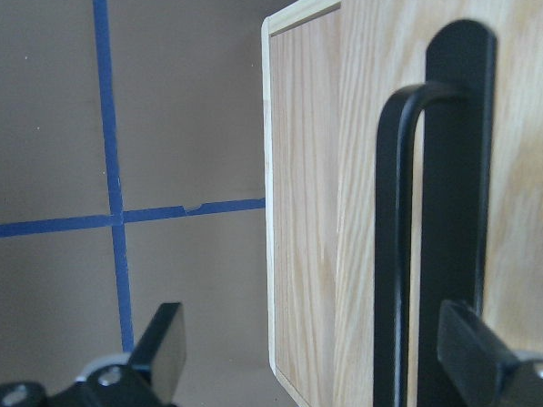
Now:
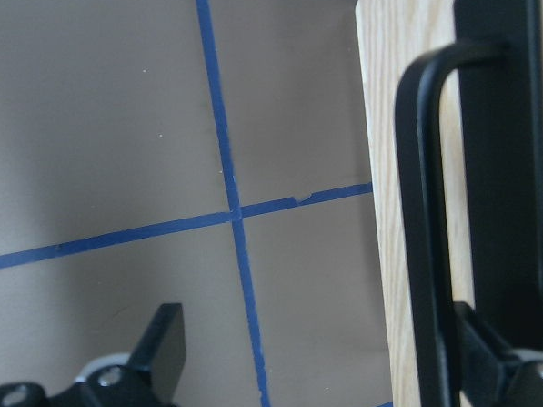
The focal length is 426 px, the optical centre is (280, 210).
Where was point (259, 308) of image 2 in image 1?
[136, 317]
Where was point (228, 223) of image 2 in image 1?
[108, 227]
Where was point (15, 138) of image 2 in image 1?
out of view
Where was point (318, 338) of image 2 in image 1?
[197, 351]
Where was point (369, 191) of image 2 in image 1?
[263, 206]
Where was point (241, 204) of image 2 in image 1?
[124, 208]
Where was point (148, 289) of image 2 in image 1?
[9, 291]
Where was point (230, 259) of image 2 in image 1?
[107, 264]
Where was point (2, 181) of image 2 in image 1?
out of view
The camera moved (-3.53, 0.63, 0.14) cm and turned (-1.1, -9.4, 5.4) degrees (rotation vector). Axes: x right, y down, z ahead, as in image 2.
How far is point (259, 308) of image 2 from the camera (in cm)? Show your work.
Match in image 1: (136, 317)
Lens distortion: small
Corrected for the turn = (136, 317) rotated by (1.1, 9.4, -5.4) degrees = (221, 314)
Parallax in x = 221 − 259 = -38 px
Pixels from centre = 221 − 280 = -59 px
Depth = (focal length × move right − pixels from centre × move ahead) / parallax = (426 × (-3.53) − (-59) × 0.14) / (-38) = (-1503.78 − (-8.26)) / (-38) = -1495.52 / (-38) = 39.4 cm
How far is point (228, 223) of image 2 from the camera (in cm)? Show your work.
Match in image 1: (108, 227)
Lens distortion: small
Corrected for the turn = (108, 227) rotated by (1.1, 9.4, -5.4) degrees = (187, 230)
Parallax in x = 187 − 228 = -41 px
Pixels from centre = 187 − 280 = -93 px
Depth = (focal length × move right − pixels from centre × move ahead) / parallax = (426 × (-3.53) − (-93) × 0.14) / (-41) = (-1503.78 − (-13.02)) / (-41) = -1490.76 / (-41) = 36.4 cm
